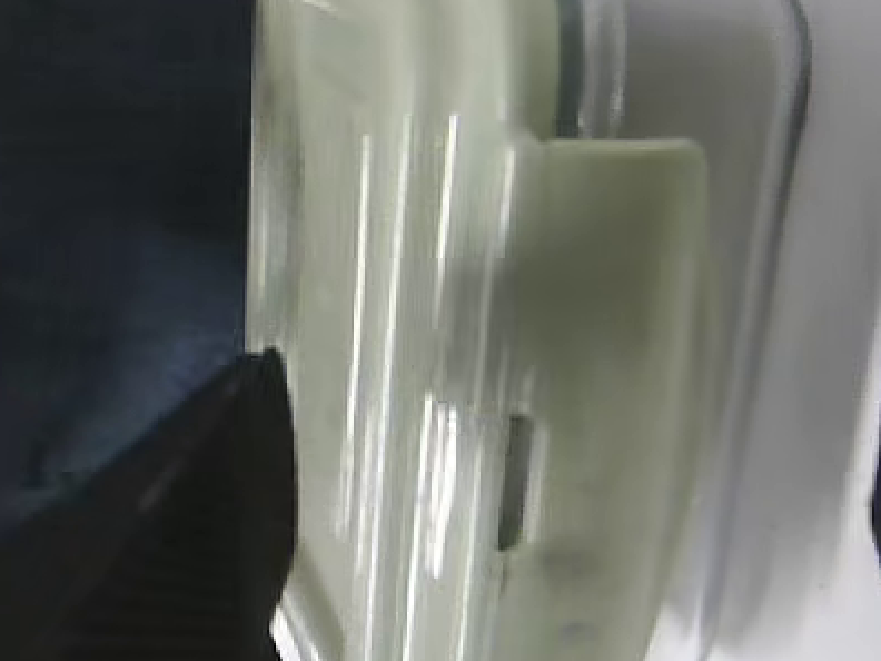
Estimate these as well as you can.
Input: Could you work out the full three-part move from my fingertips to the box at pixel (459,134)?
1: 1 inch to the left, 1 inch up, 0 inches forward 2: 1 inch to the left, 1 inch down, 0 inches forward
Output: 1
